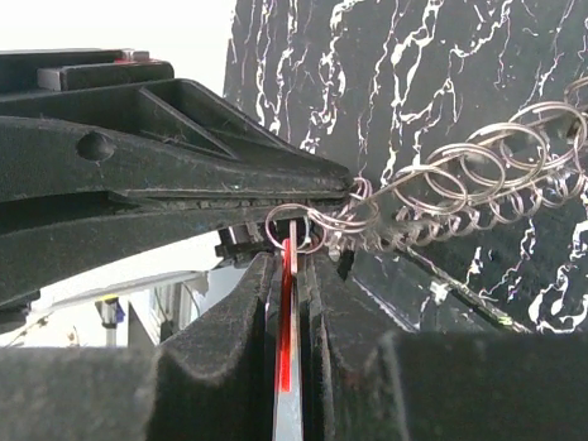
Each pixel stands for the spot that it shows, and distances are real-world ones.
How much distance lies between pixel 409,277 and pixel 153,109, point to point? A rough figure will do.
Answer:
Straight line: 41 centimetres.
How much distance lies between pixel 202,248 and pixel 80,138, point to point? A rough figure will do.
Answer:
Straight line: 42 centimetres.
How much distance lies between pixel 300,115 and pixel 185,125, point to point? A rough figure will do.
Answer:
Straight line: 49 centimetres.
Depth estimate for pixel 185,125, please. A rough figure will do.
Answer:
Roughly 17 centimetres from the viewpoint.
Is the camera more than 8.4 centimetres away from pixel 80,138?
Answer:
yes
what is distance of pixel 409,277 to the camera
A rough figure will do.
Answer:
It's about 53 centimetres away.
